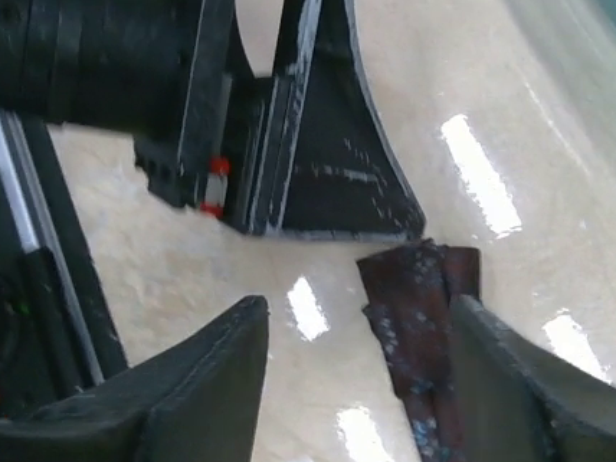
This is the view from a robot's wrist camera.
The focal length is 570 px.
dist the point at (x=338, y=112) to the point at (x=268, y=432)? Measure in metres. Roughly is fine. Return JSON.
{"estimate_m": 0.18}
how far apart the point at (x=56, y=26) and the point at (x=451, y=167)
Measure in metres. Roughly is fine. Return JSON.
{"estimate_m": 0.19}
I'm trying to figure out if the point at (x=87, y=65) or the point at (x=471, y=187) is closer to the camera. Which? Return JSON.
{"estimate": "point at (x=87, y=65)"}
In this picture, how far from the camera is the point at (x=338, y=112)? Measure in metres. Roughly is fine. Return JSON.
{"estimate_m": 0.20}
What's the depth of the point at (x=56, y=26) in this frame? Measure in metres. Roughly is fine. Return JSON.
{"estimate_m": 0.17}
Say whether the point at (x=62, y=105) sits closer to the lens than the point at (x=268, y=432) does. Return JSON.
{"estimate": true}
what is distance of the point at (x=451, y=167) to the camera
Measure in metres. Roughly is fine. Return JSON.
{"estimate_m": 0.29}
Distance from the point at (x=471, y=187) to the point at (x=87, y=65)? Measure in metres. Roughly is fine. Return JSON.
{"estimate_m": 0.19}
